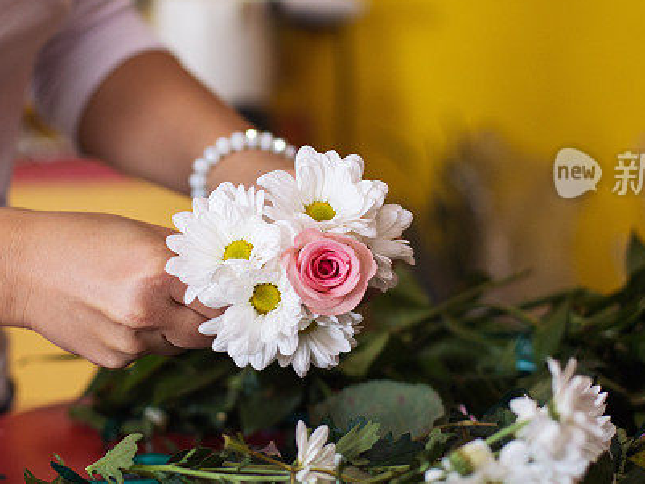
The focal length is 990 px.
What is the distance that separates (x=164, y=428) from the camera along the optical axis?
2.66 feet

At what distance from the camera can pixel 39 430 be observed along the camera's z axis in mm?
854

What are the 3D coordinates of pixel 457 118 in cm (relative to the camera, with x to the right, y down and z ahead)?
(36, -34, 269)

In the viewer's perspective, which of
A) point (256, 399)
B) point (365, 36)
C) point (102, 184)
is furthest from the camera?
point (365, 36)

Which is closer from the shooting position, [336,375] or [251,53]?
[336,375]

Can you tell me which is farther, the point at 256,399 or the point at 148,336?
the point at 256,399

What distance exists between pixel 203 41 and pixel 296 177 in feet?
5.80

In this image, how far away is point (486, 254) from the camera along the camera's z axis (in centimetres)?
247

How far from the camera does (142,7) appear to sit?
8.14 ft

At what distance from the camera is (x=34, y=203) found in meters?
2.05

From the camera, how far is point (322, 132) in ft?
9.05

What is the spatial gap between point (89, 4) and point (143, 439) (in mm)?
458

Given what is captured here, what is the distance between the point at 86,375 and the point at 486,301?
4.47ft

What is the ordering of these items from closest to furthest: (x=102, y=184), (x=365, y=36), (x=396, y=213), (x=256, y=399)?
1. (x=396, y=213)
2. (x=256, y=399)
3. (x=102, y=184)
4. (x=365, y=36)

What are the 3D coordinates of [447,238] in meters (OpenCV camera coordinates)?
(0.30, -0.01, 2.44)

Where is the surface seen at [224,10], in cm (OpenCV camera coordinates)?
(-23, -54, 228)

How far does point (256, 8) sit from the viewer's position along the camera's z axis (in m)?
2.33

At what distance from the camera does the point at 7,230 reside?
0.61m

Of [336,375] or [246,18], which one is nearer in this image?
[336,375]

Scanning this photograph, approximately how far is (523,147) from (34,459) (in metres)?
2.07

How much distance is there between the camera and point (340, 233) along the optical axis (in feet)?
1.88

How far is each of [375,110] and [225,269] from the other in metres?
2.22

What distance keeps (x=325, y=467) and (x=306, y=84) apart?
223 cm
